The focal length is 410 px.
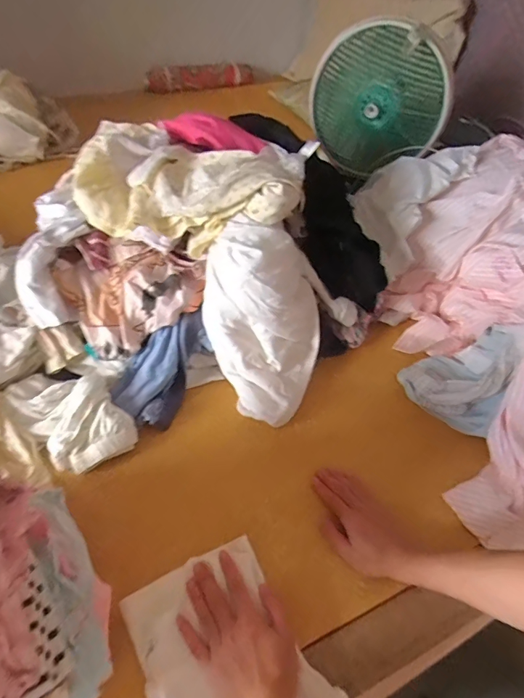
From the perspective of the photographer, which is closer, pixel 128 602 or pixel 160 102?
pixel 128 602

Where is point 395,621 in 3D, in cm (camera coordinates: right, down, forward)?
(15.6, 31.8, 47.3)

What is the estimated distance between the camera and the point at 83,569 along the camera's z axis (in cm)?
41.7

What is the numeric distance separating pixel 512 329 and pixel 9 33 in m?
1.604

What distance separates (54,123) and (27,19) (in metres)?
0.404

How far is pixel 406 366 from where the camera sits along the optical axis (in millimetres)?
709

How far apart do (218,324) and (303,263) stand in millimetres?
166

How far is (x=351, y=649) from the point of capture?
45.8cm

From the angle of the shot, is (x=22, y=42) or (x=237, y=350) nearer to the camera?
(x=237, y=350)

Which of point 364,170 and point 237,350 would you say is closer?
point 237,350

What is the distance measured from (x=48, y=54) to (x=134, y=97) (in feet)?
0.908

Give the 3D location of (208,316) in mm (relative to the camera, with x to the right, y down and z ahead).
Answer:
(-81, -49, 617)

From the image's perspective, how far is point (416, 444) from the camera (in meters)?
0.618

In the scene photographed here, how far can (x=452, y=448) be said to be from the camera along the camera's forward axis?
0.609m

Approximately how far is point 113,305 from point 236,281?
0.205 metres

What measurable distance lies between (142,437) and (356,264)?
441 mm

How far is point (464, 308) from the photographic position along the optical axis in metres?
0.725

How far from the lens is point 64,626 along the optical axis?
0.370 metres

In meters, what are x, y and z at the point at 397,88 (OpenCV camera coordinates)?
(0.269, -0.517, 0.805)

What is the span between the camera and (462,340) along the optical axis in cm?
70.3

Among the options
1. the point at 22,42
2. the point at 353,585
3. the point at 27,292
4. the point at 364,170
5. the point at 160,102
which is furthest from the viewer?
the point at 160,102

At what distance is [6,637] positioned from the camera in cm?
27.8

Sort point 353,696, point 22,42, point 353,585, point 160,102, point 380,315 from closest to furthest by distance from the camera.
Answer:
point 353,696 → point 353,585 → point 380,315 → point 22,42 → point 160,102
